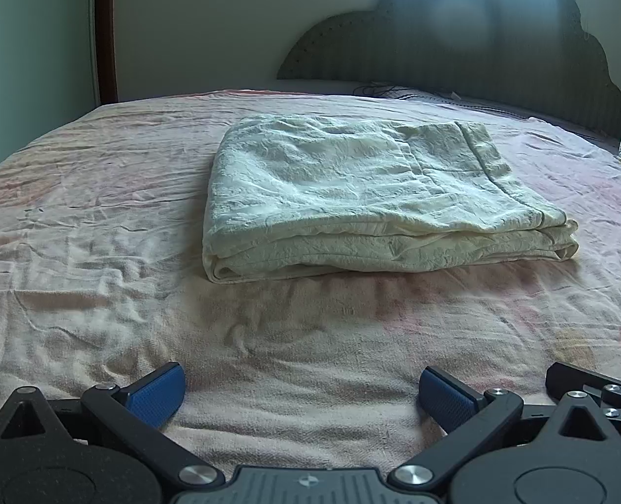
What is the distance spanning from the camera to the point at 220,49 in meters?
1.316

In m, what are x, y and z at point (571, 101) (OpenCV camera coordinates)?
(1.347, -0.823, 1.441)

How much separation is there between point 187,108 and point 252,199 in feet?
1.542

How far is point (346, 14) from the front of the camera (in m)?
1.262

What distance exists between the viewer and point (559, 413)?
0.071 meters

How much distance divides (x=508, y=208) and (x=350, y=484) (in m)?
0.243

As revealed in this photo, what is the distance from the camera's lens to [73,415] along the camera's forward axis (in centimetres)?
7.6

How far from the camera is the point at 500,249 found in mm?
216

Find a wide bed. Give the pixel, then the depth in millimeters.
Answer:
(66, 257), 197 millimeters

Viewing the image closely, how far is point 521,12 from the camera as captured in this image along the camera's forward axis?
3.985 ft

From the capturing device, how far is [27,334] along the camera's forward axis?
139 mm

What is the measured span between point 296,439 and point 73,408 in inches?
3.01

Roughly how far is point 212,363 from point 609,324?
236mm

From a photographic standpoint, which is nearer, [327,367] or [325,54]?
[327,367]

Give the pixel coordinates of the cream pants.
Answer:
(361, 198)

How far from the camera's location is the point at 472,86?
4.642 ft

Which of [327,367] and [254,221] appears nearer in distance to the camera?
[327,367]

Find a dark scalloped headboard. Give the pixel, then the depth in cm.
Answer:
(484, 51), 132.9 cm

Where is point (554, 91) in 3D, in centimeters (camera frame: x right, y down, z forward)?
(121.5, -83.8, 141.5)

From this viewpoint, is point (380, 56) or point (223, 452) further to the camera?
point (380, 56)
